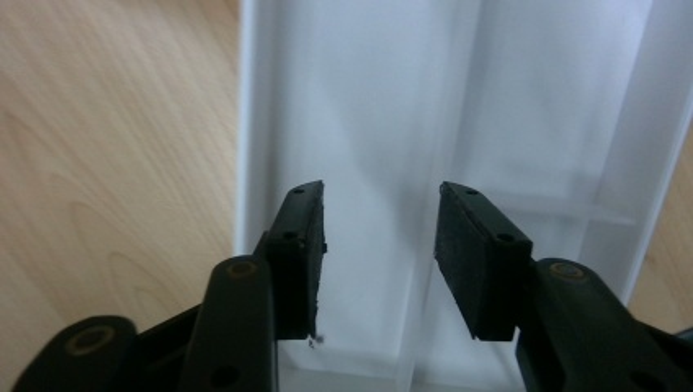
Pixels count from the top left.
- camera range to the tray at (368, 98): 6.1 inches
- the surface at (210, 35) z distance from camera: 5.9 inches
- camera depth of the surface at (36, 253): 6.9 inches
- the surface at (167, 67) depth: 6.0 inches
